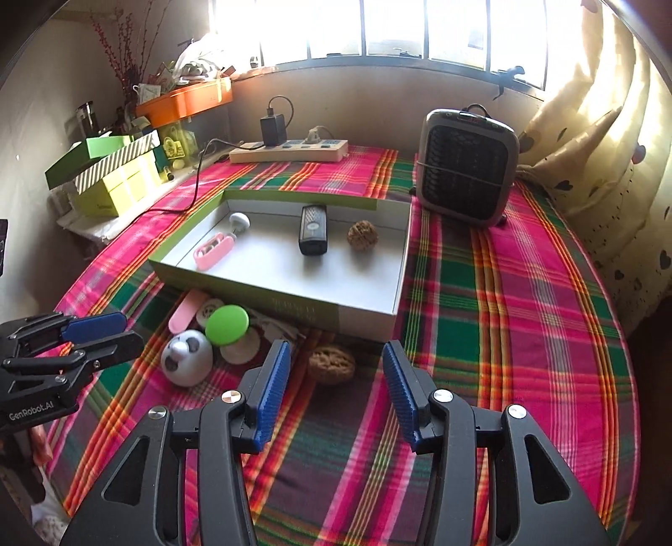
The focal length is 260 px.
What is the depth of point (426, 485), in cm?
10.9
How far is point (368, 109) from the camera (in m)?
0.492
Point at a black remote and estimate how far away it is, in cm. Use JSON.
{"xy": [313, 216], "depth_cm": 26.0}
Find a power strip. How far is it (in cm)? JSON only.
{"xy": [295, 150], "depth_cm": 44.7}
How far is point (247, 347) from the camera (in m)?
0.178
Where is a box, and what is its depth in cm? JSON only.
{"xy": [346, 290], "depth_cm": 21.8}
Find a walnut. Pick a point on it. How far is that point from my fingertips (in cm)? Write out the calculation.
Where the fingertips would meet: pixel (336, 353), depth ≈ 12.9 cm
Walnut: pixel (330, 363), depth ≈ 15.1 cm
Forward = object depth - fingertip depth = 15.1 - 12.9 = 2.2 cm
Right of the fingertips ≈ -0.3 cm
Down from the fingertips ≈ 1.2 cm
Distance = √(forward² + right² + down²) = √(2.2² + (-0.3)² + 1.2²) = 2.5 cm
